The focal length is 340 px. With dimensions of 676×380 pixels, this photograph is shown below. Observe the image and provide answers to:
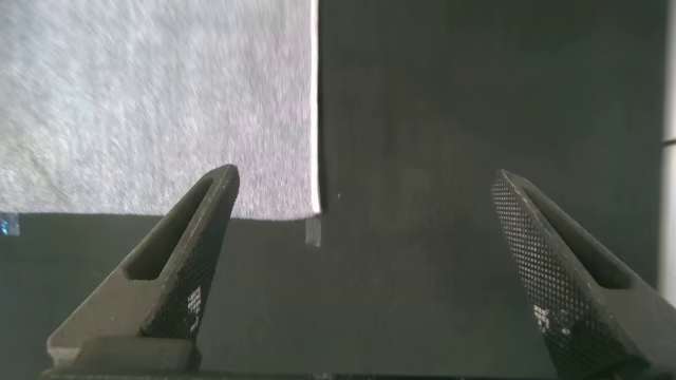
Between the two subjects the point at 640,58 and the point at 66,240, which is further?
the point at 66,240

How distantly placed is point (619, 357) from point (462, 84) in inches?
10.18

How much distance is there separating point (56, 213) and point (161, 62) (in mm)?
192

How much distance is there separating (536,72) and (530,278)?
24.7 centimetres

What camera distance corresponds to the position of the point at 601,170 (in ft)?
0.924

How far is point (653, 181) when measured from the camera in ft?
0.913

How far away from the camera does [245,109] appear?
12.00 inches

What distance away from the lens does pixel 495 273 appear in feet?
0.983

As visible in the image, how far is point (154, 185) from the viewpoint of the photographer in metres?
0.324

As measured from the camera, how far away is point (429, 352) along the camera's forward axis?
12.36 inches

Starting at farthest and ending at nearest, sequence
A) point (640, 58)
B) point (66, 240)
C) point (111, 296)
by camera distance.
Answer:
1. point (66, 240)
2. point (640, 58)
3. point (111, 296)

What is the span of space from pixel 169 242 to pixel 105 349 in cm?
3.2

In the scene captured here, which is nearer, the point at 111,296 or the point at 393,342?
the point at 111,296

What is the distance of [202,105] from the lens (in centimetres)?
30.9

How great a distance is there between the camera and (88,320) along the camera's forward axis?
0.067 m

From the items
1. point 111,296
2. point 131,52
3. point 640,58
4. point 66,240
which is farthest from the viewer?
point 66,240

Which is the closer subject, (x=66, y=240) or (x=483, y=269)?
(x=483, y=269)

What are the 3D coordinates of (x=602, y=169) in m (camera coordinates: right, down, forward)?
(0.222, -0.020, 0.282)

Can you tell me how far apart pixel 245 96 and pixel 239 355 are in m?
0.249

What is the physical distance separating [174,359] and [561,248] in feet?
0.297

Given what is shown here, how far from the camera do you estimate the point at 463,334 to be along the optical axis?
309 mm

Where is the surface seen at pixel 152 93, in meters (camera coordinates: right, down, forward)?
(-0.167, -0.092, 0.311)

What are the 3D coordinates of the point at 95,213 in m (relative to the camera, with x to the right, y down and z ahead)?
(-0.240, 0.020, 0.340)
